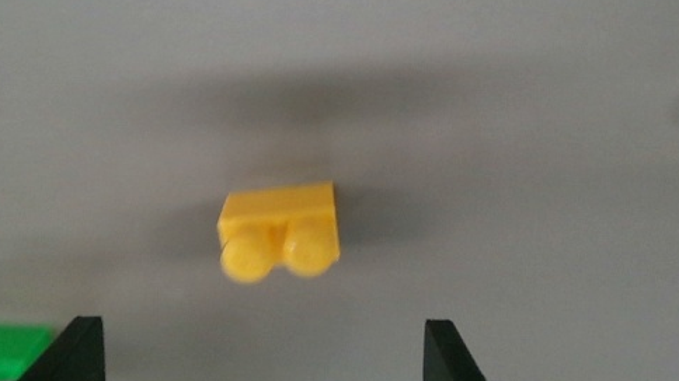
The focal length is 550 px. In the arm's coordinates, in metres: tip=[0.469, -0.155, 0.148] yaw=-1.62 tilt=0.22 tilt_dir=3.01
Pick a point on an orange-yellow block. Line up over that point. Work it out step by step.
Orange-yellow block: pixel (270, 227)
Going straight down, the gripper lands at: (286, 151)
Offset right in the picture ≈ -0.009 m
Offset up in the picture ≈ -0.028 m
Picture right, in the arm's axes = (cos(yaw), sin(yaw)) = (cos(-1.62), sin(-1.62)) = (-0.049, -0.999)
Picture up, in the arm's axes = (-sin(yaw), cos(yaw)) = (0.999, -0.049)
Move = offset right × picture right + offset up × picture up = -0.009 × (-0.049, -0.999) + (-0.028) × (0.999, -0.049) = (-0.028, 0.010) m
Target = tip + move = (0.469, -0.155) + (-0.028, 0.010) = (0.441, -0.145) m
Length of the move = √((-0.028)² + 0.010²) = 0.030 m
Lined up to begin with (within 0.02 m)? 0.030 ≥ 0.02, so no
